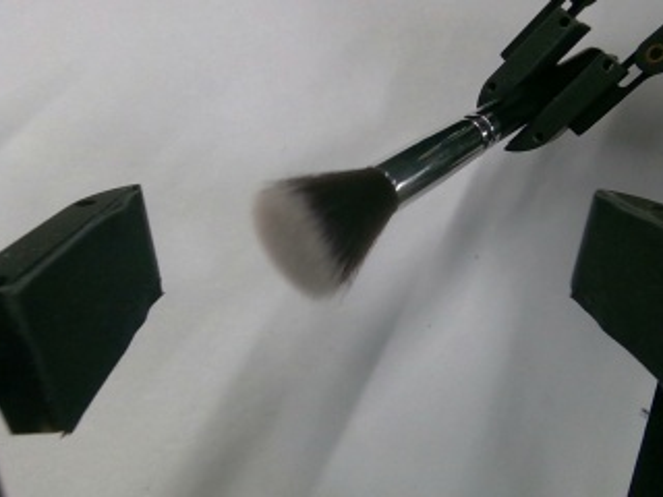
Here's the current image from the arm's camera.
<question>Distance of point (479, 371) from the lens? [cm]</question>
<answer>16.8</answer>
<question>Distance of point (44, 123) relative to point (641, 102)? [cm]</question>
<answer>29.1</answer>
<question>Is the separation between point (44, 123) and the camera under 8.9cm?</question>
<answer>No</answer>
